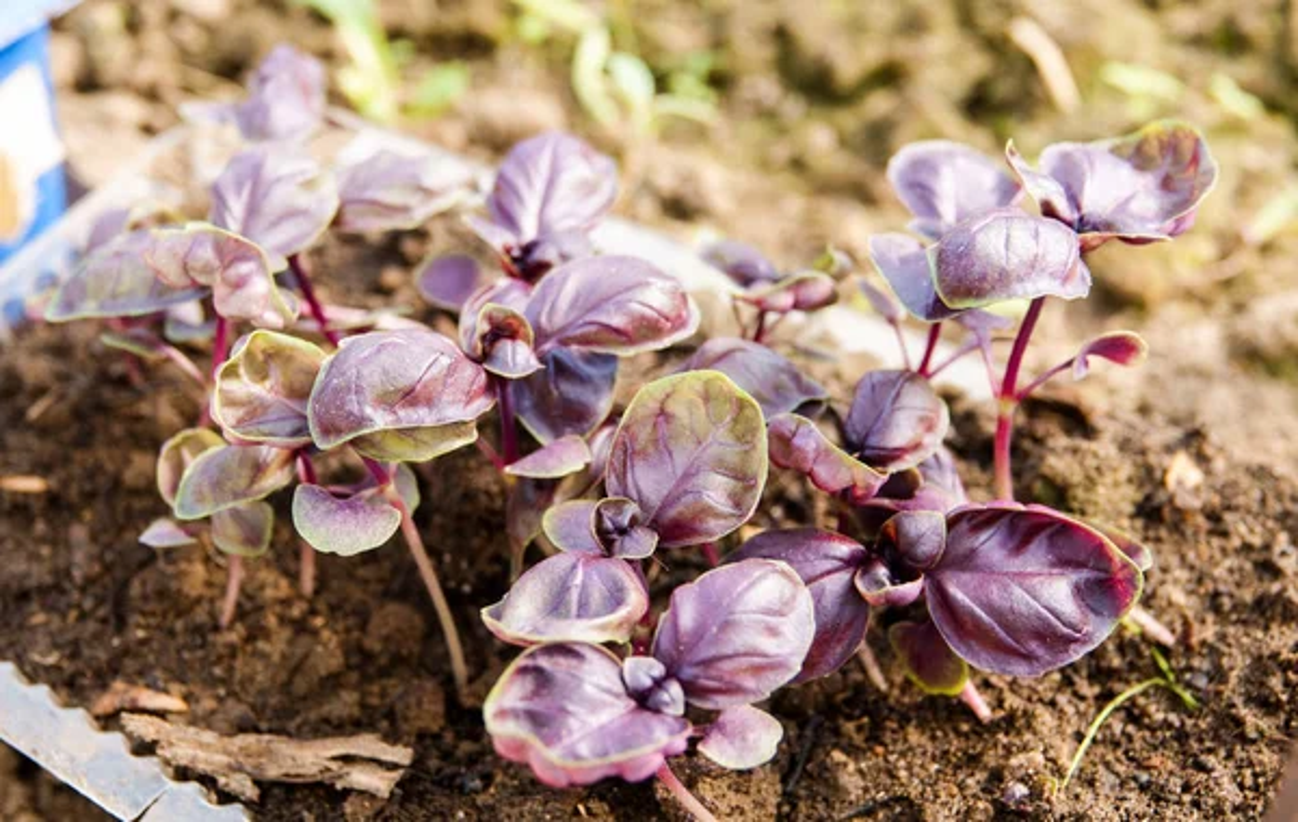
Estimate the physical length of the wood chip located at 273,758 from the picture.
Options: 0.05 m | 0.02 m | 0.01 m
0.05 m
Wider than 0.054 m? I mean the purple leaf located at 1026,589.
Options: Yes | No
No
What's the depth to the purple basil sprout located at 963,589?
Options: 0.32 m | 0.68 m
0.32 m
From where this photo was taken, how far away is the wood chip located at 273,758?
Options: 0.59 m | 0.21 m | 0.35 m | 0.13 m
0.35 m
